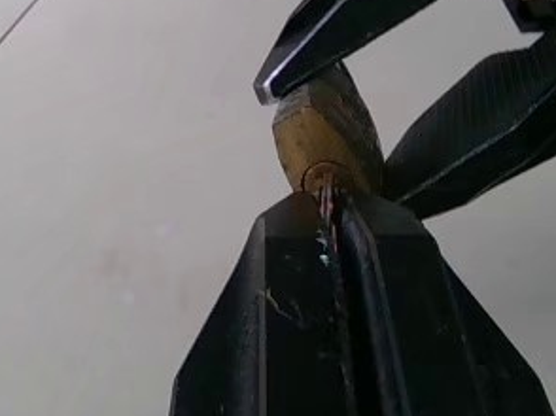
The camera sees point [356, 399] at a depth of 0.064 m.
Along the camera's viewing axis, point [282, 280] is 0.074 m out.
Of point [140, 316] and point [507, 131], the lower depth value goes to point [507, 131].
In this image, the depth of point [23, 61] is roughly 0.341 m.
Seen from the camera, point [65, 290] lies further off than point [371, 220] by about 0.167 m.
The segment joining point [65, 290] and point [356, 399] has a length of 0.199 m.
